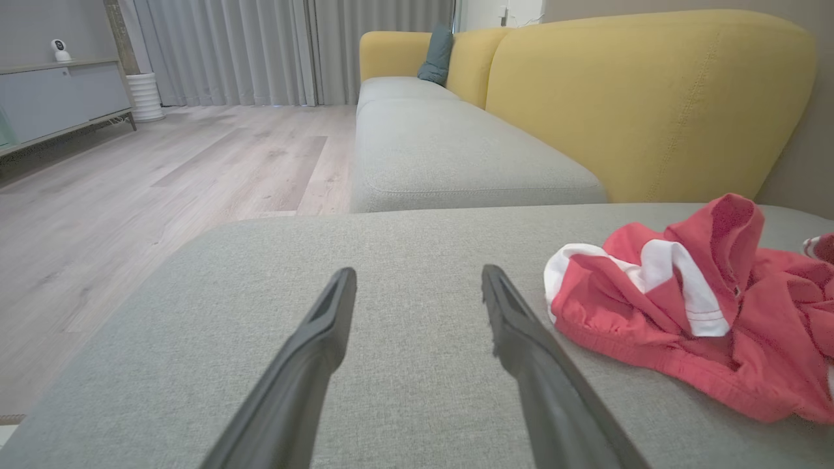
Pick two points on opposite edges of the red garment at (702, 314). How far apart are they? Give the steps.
Real span ≈ 13.5 cm
Opposite edges: (676, 377), (750, 201)
Span in pixels = √((750 − 676)² + (377 − 201)²) = 191 px
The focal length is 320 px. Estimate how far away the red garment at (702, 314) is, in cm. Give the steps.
Distance = focal length × real span / span in pixels = 320 × 13.5 / 191 = 22.6 cm
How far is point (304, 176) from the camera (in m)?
1.60
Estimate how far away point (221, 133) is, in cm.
230.2
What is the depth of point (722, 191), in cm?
64.5
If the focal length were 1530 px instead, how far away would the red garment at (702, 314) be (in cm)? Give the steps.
Distance = focal length × real span / span in pixels = 1530 × 13.5 / 191 = 108.1 cm
